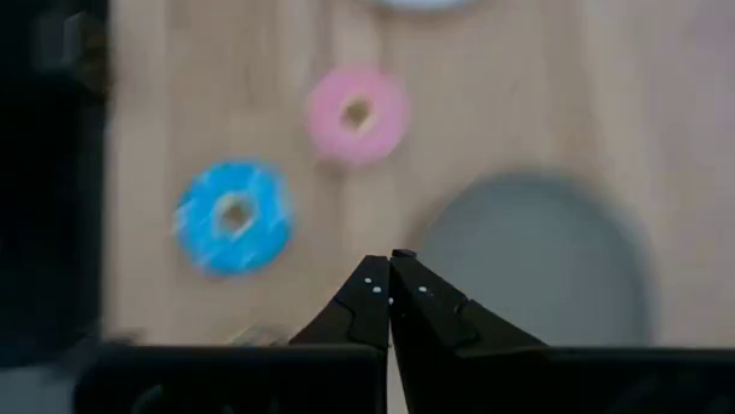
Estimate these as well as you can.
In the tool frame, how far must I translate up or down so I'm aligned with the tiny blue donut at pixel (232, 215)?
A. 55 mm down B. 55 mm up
A.
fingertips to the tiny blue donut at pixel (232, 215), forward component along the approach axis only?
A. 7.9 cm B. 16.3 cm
B.
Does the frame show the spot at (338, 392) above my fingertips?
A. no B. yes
A.
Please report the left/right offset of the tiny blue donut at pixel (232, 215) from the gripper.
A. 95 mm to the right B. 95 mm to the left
B.
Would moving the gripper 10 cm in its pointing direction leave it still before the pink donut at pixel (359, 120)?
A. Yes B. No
A.
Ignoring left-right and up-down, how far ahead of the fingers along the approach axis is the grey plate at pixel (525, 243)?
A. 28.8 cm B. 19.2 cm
B.
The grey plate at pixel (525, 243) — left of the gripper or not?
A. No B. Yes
A.
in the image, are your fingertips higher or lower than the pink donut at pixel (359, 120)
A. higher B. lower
B.
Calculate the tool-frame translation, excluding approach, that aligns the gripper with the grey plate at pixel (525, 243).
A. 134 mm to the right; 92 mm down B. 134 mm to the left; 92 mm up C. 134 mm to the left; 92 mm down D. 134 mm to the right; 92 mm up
A.
